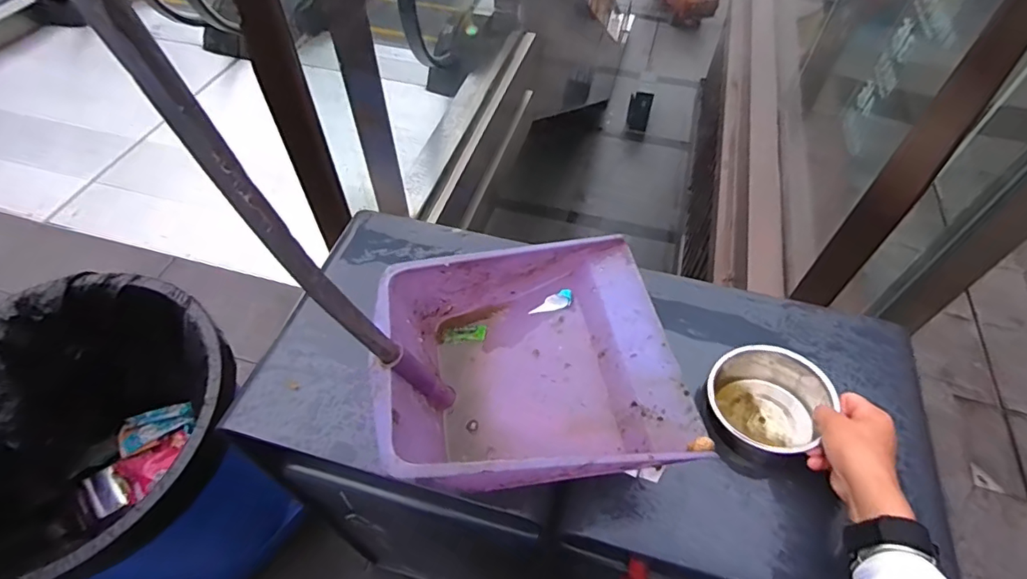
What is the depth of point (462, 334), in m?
0.578
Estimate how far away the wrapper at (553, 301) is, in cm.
57.7
